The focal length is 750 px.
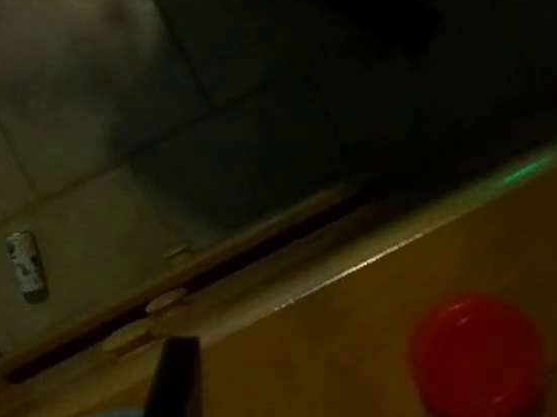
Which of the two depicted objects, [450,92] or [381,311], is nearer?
[381,311]

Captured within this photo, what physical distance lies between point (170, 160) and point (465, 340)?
98.3cm

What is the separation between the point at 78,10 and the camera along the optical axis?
4.030ft

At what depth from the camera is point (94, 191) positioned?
4.088 ft

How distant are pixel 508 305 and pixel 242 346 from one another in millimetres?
115

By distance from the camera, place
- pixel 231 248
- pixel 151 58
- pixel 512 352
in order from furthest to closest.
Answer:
1. pixel 151 58
2. pixel 231 248
3. pixel 512 352

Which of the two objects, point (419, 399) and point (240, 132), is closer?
point (419, 399)

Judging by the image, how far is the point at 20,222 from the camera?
1.242 meters

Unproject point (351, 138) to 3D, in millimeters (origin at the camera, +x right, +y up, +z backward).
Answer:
(121, 114, -1256)

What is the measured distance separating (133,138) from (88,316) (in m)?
0.422

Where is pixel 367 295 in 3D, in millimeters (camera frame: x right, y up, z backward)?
(38, -38, -322)

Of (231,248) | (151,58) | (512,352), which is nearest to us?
(512,352)

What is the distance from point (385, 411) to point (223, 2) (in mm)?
1014

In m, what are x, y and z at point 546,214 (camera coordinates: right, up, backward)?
(0.115, -0.003, -0.323)

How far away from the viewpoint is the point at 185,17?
4.056 feet

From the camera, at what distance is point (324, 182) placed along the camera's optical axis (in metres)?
1.260

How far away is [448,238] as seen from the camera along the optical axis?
1.056 ft

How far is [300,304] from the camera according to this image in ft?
1.052

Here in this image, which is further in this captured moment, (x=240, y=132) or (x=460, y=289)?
(x=240, y=132)

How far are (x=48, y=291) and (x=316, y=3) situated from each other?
2.135 ft

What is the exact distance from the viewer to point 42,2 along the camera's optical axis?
1.225 meters

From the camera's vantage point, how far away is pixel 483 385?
12.19 inches

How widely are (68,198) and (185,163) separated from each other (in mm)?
204
